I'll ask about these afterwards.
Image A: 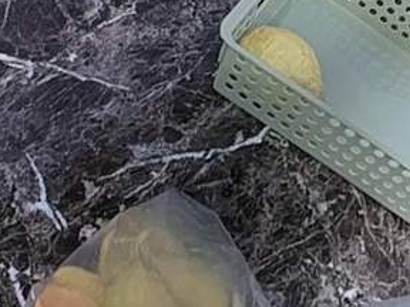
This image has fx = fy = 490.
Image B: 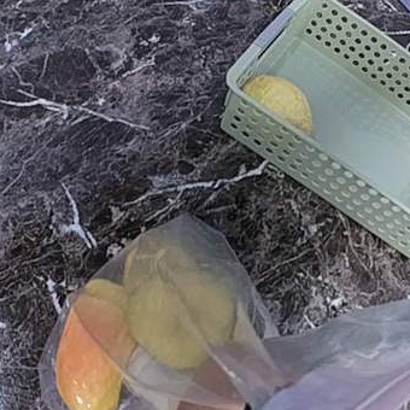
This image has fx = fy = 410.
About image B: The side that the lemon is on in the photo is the right.
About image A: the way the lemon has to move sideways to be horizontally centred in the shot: left.
